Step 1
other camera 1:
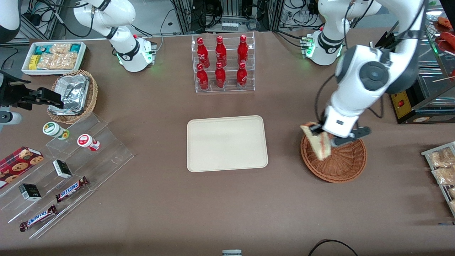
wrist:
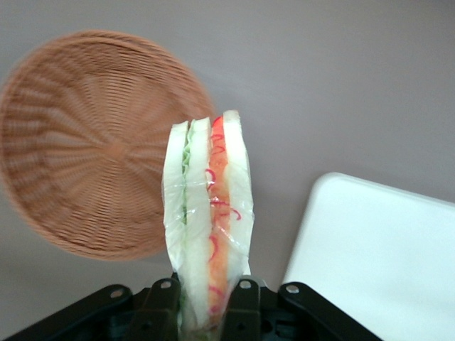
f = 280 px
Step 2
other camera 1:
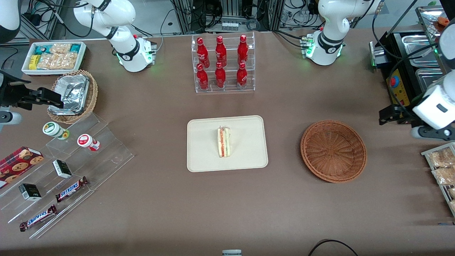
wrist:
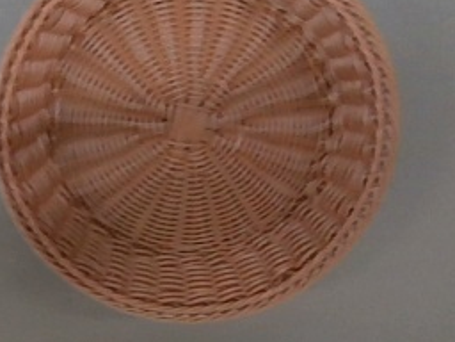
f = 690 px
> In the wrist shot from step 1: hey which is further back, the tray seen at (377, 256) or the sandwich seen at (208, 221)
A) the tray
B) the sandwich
A
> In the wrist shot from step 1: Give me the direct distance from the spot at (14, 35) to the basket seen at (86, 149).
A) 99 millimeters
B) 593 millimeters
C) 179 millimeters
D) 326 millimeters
C
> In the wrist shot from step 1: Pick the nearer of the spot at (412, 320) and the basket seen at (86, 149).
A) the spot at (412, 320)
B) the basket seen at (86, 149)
B
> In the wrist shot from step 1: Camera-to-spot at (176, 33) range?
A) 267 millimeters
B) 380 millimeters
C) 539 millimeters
B
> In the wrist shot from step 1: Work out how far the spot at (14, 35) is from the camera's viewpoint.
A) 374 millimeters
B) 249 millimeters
A
